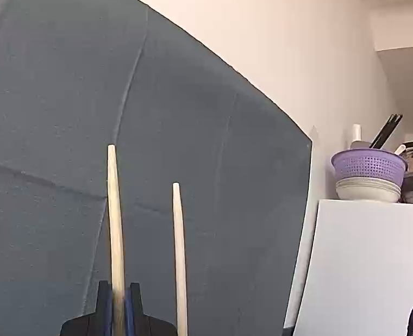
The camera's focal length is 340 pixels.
Is pixel (379, 45) more in the foreground than the white fridge at (383, 290)? Reply YES or NO.
NO
Please report the distance between the lens and pixel (205, 61).
56.6 cm
depth check: pixel (22, 258) beyond pixel (383, 264)? Reply YES or NO.
NO
I need to know: is pixel (362, 31) nearer the camera than pixel (211, 251) is? Reply YES or NO.
NO
Would you say pixel (35, 51) sits under 50 cm away from the camera? Reply YES or NO.
YES
